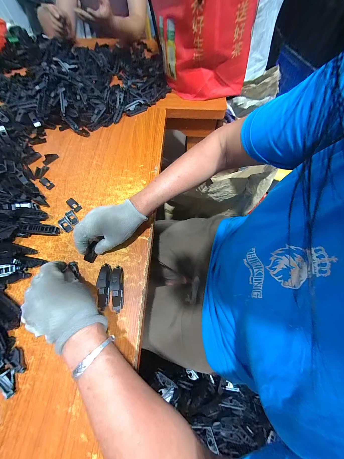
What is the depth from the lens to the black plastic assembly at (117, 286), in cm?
30.7
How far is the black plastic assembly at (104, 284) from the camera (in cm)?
30.9
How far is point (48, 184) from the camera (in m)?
0.416
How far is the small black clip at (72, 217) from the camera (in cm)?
37.3
